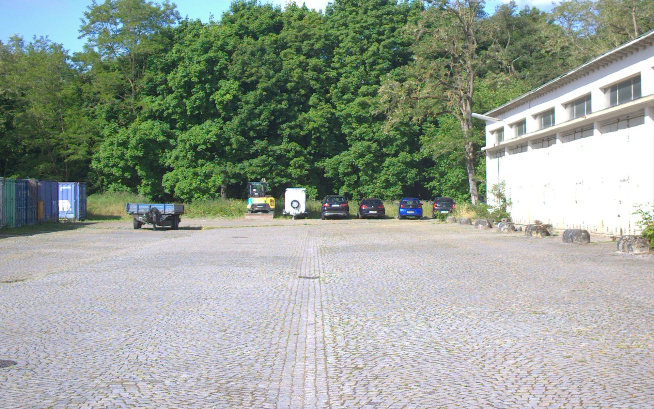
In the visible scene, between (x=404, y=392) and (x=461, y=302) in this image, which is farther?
(x=461, y=302)

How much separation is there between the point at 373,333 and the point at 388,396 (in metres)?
4.31

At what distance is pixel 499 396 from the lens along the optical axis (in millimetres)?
8872

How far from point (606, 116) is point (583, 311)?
2369cm

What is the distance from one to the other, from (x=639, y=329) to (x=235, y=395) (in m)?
5.39

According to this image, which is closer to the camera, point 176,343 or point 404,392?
point 404,392

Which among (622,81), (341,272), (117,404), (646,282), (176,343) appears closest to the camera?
(117,404)

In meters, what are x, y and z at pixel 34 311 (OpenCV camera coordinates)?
(-4.24, 1.61, 17.05)

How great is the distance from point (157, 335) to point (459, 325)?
11.6ft

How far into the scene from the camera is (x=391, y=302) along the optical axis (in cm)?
1739

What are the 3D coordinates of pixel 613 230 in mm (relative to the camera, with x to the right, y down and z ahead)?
(9526, 999, 38447)

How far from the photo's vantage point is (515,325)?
44.3 feet

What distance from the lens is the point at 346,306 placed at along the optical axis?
676 inches

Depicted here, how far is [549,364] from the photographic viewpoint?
10358 millimetres

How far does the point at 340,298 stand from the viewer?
1902 cm

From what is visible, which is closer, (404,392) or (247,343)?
(404,392)

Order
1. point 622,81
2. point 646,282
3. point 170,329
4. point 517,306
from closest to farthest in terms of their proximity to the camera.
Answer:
point 170,329
point 517,306
point 646,282
point 622,81

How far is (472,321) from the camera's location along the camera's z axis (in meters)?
14.2

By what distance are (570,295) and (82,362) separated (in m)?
8.31

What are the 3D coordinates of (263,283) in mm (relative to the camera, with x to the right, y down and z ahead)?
(-1213, 1623, 22906)

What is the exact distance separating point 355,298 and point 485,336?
6.26 metres

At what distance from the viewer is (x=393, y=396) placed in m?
9.09

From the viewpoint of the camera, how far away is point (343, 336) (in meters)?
13.2
